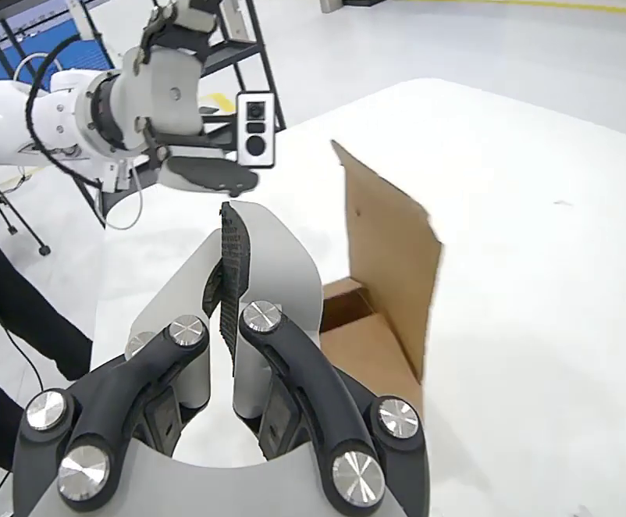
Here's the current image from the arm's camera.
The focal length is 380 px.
Of point <499, 172> and the counter at <576, 257>, the more distant from the viewpoint is point <499, 172>.
Of the two, point <214, 226> and point <375, 111>, the one nearest the camera is point <214, 226>.
The photo places point <272, 306> at a depth of 4 in.
